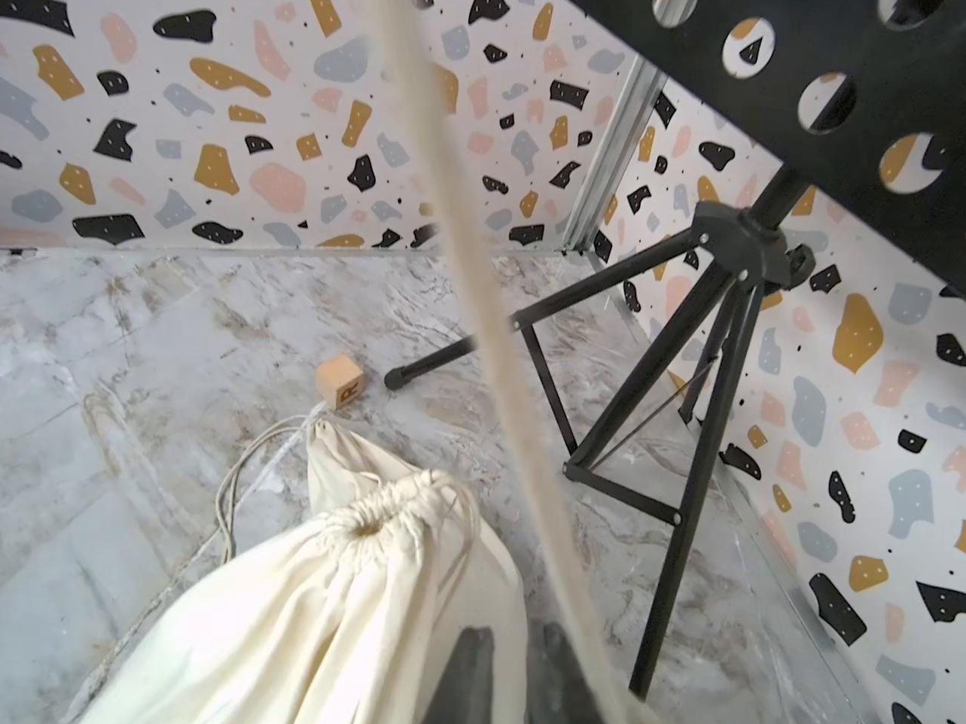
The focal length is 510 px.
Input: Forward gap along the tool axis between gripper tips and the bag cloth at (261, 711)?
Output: 21 mm
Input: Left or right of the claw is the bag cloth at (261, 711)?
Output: left
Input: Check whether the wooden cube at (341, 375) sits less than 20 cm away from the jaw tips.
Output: no
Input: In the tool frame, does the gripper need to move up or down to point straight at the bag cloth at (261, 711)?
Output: down
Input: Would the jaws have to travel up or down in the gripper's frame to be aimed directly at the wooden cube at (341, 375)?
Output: down
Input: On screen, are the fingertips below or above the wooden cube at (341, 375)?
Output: below
